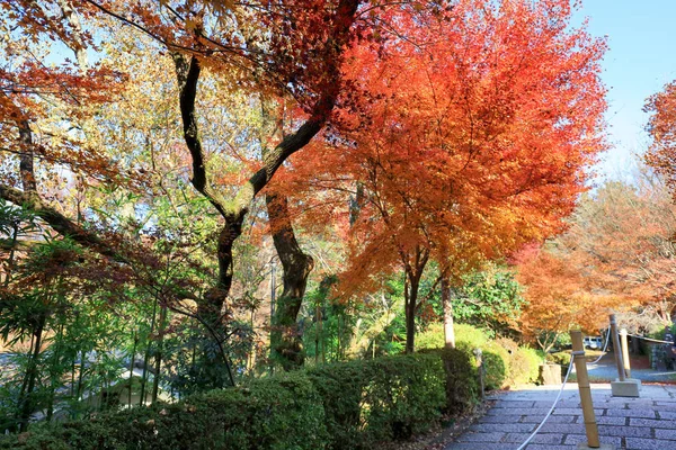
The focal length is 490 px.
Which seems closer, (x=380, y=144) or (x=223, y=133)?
(x=380, y=144)

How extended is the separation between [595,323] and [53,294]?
15.8m

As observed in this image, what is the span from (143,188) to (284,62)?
8.14 ft

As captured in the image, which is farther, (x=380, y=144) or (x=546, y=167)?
(x=546, y=167)

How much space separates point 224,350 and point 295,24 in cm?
292

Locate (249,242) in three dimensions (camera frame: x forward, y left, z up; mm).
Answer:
(11797, 2109, -417)

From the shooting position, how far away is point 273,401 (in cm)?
368

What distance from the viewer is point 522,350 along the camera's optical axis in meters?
13.7

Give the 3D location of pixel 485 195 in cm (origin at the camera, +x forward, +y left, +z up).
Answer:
(674, -200, 41)

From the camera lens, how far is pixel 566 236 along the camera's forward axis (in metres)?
21.0

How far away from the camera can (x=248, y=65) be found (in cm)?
475

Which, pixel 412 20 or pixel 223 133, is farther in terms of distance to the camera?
pixel 223 133

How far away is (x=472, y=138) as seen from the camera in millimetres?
6613

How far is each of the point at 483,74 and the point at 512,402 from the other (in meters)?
5.32

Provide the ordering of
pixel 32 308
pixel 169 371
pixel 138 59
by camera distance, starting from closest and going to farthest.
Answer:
pixel 32 308
pixel 169 371
pixel 138 59

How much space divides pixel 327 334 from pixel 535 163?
4476 millimetres

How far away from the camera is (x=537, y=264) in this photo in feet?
49.5

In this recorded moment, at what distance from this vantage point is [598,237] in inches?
762

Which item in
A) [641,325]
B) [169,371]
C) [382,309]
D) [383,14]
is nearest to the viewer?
[169,371]

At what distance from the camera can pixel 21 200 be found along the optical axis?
5.67 meters

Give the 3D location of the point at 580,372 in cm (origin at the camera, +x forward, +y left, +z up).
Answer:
(378, -185, -113)

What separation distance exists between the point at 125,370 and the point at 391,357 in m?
2.96

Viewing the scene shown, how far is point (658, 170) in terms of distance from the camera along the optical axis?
11.8m
